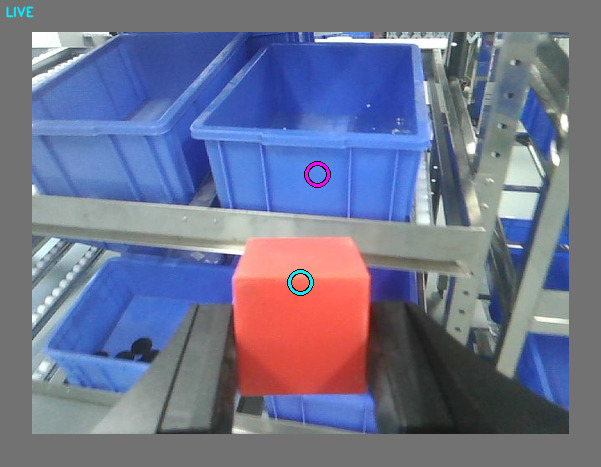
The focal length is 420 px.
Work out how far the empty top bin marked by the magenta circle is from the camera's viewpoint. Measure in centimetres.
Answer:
The depth is 65.7 centimetres.
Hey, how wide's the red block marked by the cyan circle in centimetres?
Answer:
It measures about 3.4 centimetres.
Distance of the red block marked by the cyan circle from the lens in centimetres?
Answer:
The red block marked by the cyan circle sits about 9.8 centimetres away.
